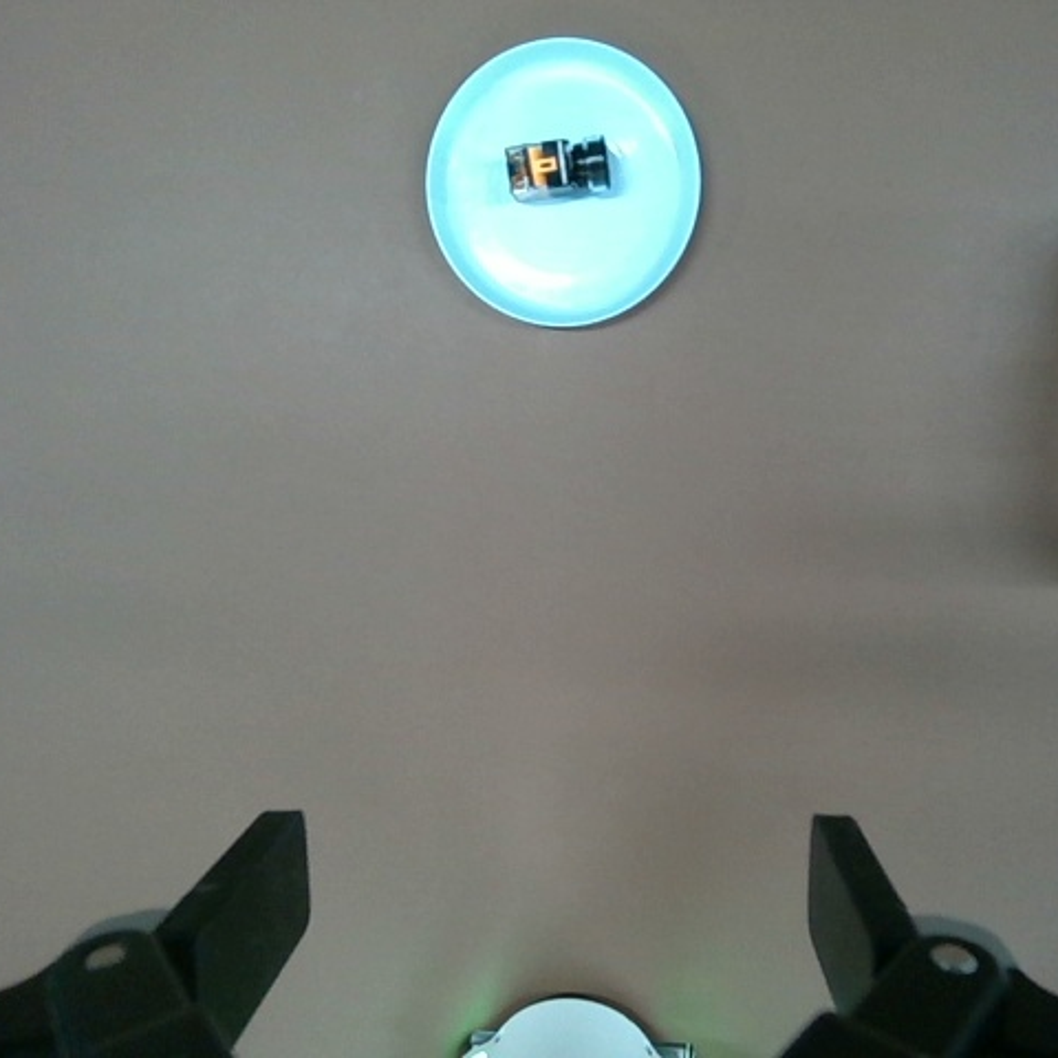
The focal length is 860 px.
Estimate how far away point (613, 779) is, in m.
0.67
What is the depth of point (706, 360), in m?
0.61
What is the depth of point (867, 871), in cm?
12.8
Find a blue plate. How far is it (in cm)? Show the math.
Location: (569, 263)
Opposite edges: (465, 83), (663, 281)
Size in the image = √((663 - 465)² + (281 - 83)²) = 280 px
Actual size ≈ 18.4 cm
Depth = focal length × actual size / size in the image = 860 × 18.4 / 280 = 56.5 cm
